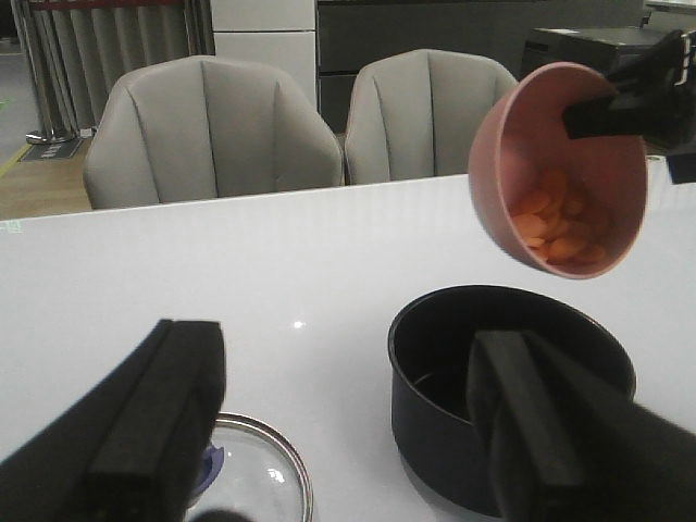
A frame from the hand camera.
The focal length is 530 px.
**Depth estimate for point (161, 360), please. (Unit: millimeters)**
Maybe 90 mm.

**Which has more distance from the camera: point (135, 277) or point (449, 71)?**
Point (449, 71) is farther.

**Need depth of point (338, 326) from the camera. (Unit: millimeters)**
Roughly 574 mm from the viewpoint.

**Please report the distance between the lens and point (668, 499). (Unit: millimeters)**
Estimated at 65 mm.

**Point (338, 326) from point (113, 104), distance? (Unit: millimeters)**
Approximately 706 mm.

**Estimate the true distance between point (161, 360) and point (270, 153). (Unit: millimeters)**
Straight line: 1071 mm.

